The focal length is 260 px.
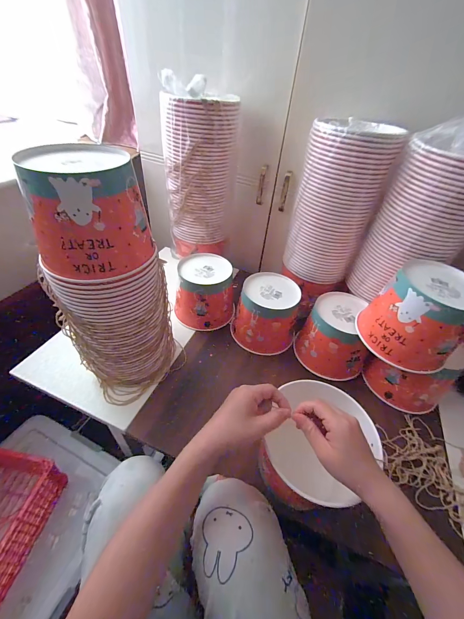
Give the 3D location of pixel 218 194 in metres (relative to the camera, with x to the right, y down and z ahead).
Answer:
(-0.035, -0.285, 0.647)

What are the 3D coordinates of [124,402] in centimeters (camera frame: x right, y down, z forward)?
(-21.4, 18.4, 51.5)

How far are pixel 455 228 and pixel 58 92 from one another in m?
1.88

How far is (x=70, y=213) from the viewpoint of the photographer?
0.31 meters

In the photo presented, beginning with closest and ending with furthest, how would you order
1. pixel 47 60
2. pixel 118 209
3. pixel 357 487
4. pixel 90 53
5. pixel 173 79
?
pixel 357 487
pixel 118 209
pixel 173 79
pixel 90 53
pixel 47 60

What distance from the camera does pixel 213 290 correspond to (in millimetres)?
612

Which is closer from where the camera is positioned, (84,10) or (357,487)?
(357,487)

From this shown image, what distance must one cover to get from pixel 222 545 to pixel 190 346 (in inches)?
15.34

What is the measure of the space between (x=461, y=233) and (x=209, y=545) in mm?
589

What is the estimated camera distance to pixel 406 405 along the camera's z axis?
1.797 ft

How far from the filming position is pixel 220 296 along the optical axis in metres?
0.62

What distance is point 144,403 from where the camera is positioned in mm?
517

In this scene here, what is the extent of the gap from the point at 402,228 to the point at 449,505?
1.577 feet

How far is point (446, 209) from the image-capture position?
42.0 centimetres

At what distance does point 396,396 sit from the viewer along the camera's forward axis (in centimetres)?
54.7

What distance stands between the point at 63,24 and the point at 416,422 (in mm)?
2165

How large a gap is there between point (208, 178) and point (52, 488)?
912 millimetres

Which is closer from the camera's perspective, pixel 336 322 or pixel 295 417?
pixel 295 417

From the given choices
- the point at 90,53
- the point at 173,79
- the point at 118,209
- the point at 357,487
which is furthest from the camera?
the point at 90,53

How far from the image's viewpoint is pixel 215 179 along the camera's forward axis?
0.62 metres

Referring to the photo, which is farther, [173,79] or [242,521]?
[173,79]

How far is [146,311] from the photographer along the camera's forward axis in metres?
0.46

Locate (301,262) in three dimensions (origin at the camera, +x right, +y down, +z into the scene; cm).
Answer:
(16.8, -11.2, 62.3)
